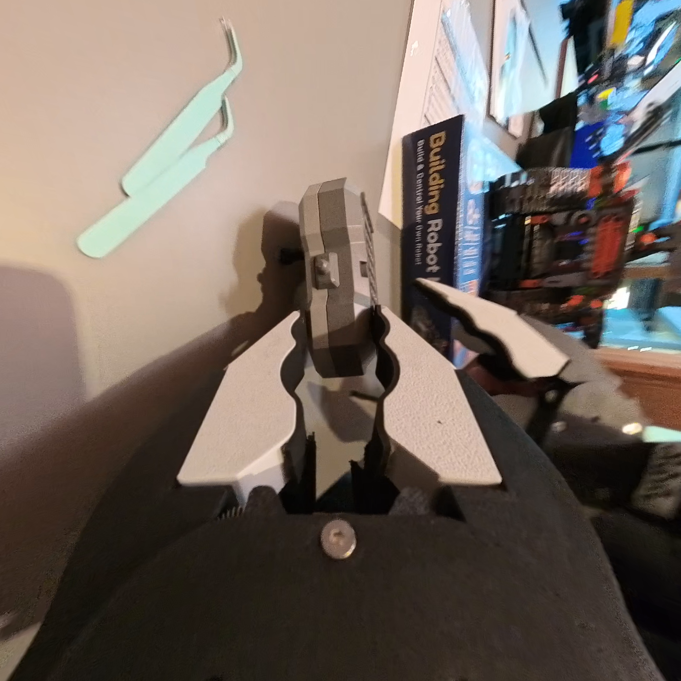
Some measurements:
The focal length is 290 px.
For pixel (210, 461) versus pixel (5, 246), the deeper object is pixel (5, 246).
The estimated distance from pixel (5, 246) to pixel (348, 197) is 0.129 metres.
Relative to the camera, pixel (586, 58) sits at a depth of 2.853 metres.
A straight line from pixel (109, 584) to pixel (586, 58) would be 4.719 metres long.
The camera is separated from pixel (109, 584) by 0.047 metres.
